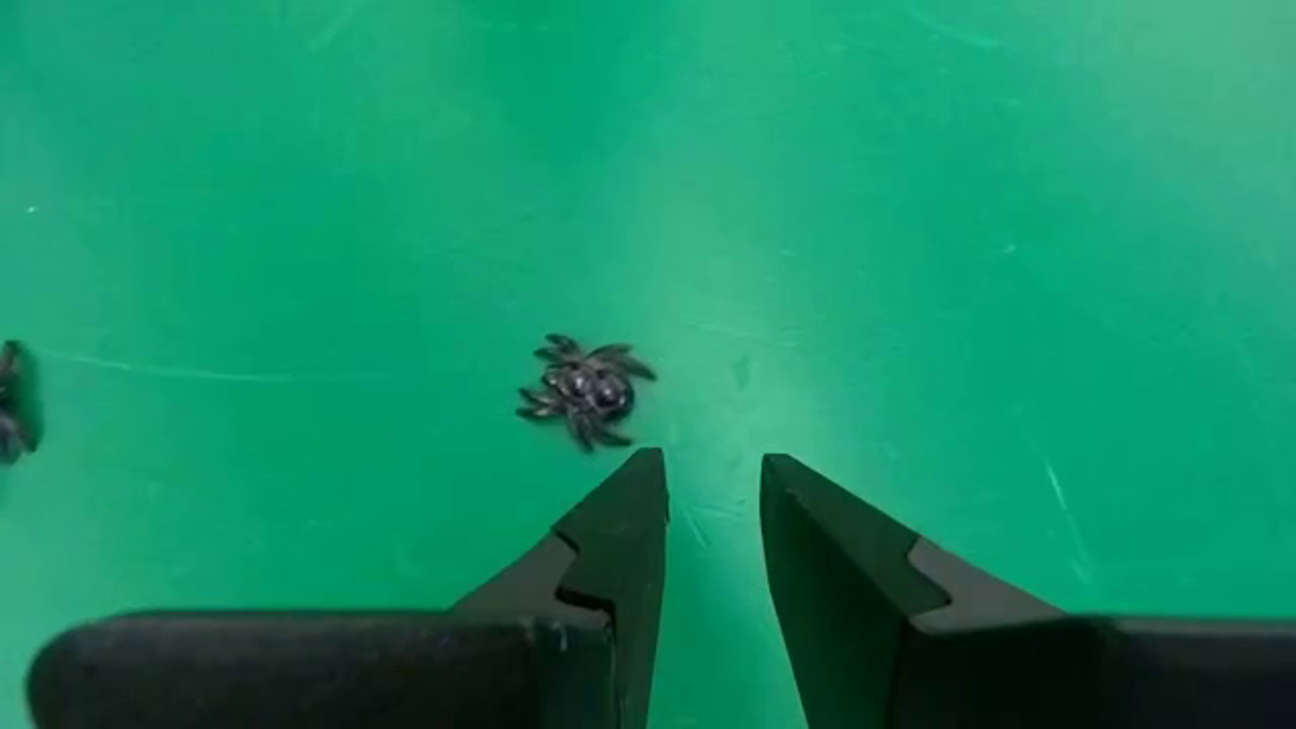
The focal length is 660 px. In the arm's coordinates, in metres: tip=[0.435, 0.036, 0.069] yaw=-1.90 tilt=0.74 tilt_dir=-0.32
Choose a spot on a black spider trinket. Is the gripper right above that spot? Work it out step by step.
Black spider trinket: at (586, 385)
Spot straight below the gripper: (703, 522)
Gap right in the image ~ -0.028 m
Gap up in the image ~ 0.033 m
Image right, in the arm's axes = (cos(yaw), sin(yaw)) = (cos(-1.90), sin(-1.90)) = (-0.323, -0.946)
Image up, in the arm's axes = (-sin(yaw), cos(yaw)) = (0.946, -0.323)
Move = gap right * image right + gap up * image up = -0.028 * (-0.323, -0.946) + 0.033 * (0.946, -0.323) = (0.040, 0.016) m
Goal = tip + move = (0.435, 0.036) + (0.040, 0.016) = (0.475, 0.052) m
Distance to move = sqrt(0.040**2 + 0.016**2) = 0.043 m
Lined up (within 0.02 m)? 0.043 >= 0.02, so no
